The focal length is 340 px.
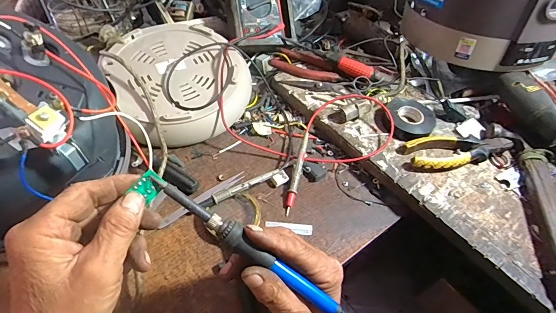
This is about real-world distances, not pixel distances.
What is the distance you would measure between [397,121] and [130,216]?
38.0cm

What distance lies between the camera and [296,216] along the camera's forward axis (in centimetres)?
42.6

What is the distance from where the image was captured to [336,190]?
0.461 meters

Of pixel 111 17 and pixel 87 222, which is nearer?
pixel 87 222

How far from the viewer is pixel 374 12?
2.176ft

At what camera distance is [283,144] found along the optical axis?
1.627ft

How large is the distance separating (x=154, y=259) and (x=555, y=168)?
55.2 cm

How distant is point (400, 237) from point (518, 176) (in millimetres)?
670

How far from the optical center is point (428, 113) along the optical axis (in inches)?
19.82

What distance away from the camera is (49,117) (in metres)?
0.243

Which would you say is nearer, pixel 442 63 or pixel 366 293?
pixel 442 63

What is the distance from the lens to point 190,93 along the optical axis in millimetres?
476

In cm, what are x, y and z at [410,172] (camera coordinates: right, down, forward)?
(17.7, 2.2, 45.4)

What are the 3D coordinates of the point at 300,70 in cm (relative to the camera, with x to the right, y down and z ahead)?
(3.7, -13.9, 55.0)

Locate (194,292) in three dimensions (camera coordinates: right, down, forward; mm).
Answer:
(-87, 142, 355)

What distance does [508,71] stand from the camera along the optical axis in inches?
20.00

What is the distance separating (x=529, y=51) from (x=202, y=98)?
0.465m

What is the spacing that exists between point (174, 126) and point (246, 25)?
9.09 inches

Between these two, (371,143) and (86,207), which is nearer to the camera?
(86,207)

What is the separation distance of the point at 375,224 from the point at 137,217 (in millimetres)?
294

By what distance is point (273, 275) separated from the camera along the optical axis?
0.905 ft

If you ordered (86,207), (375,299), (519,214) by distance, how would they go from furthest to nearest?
(375,299) → (519,214) → (86,207)

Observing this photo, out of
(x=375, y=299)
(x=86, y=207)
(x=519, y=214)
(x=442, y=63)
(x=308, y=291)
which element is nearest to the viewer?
(x=86, y=207)
